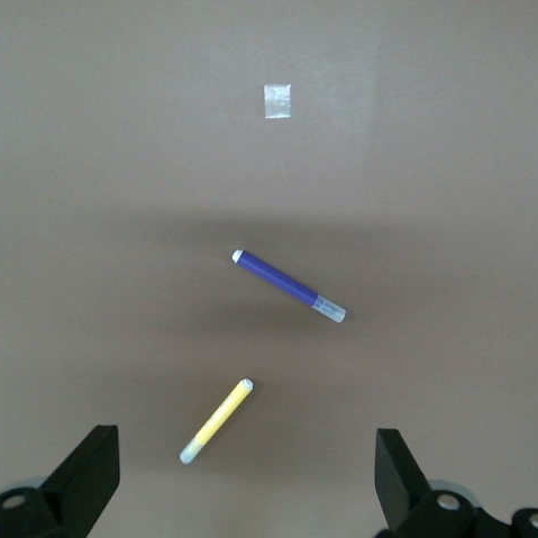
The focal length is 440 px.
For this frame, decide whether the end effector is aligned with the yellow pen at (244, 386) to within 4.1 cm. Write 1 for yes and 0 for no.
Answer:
0
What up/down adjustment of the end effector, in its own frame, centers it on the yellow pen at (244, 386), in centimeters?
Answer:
Down 9.2 cm.
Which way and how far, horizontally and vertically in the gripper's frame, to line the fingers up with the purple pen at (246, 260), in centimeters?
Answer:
Left 2.1 cm, up 5.1 cm.
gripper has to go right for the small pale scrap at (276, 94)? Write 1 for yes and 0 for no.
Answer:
1
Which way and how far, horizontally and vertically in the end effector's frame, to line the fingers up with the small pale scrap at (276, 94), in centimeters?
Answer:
Right 1.0 cm, up 20.7 cm.
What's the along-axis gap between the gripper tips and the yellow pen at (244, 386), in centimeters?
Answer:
31.4 cm.
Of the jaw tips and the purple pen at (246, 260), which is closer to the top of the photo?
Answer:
The purple pen at (246, 260).
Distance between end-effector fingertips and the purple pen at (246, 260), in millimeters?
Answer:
294 mm.
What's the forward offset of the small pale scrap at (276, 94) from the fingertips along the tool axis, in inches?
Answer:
10.3 in.
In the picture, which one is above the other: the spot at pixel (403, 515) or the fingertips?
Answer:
The fingertips.
